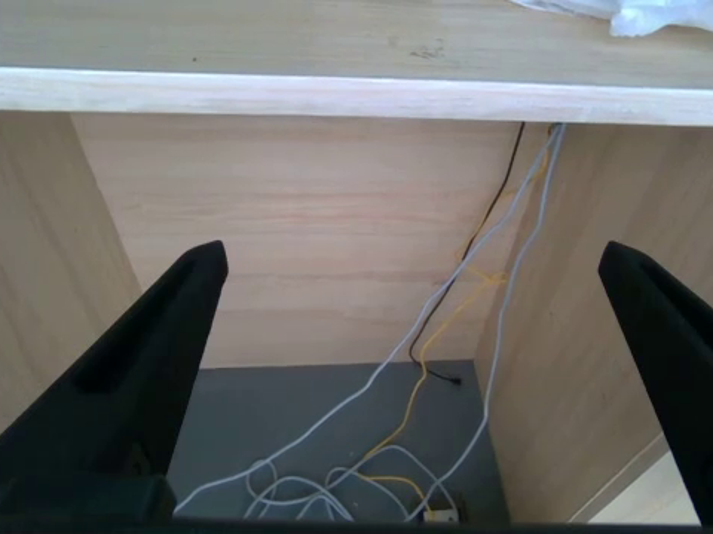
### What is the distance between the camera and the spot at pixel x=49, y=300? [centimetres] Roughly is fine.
The depth is 64 cm.

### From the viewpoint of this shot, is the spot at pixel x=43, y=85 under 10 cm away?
No.

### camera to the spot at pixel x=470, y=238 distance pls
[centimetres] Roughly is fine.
I'd estimate 89 cm.

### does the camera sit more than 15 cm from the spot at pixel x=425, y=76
Yes.

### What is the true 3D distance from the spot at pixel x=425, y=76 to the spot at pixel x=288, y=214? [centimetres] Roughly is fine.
roughly 64 cm

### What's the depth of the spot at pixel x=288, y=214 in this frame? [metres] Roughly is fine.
0.84 m, roughly.

